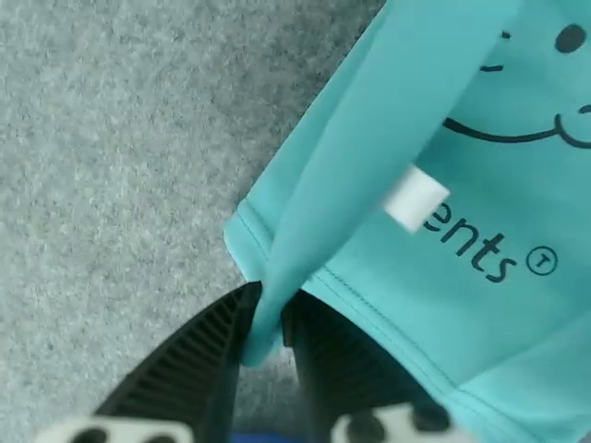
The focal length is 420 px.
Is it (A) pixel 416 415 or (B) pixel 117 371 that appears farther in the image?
(B) pixel 117 371

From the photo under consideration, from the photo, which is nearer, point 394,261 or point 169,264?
point 394,261

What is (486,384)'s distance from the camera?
173mm

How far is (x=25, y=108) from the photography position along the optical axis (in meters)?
0.234

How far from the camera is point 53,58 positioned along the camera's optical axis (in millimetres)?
223

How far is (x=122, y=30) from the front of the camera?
209 mm

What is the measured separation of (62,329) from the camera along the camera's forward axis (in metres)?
0.253

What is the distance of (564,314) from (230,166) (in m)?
0.156

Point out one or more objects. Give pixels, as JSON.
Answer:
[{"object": "white label", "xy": [413, 197]}]

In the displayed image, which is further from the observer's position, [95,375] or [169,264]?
[95,375]

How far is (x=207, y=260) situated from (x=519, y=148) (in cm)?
15.1

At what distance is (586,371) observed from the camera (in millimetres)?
162

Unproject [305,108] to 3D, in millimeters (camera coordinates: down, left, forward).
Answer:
(-52, -5, 189)

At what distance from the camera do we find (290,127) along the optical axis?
193mm

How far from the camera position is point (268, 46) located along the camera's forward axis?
18.9 cm

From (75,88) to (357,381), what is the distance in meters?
0.213

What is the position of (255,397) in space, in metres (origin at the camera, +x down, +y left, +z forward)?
(0.093, 0.020, 0.223)

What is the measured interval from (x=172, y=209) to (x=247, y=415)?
0.118 m
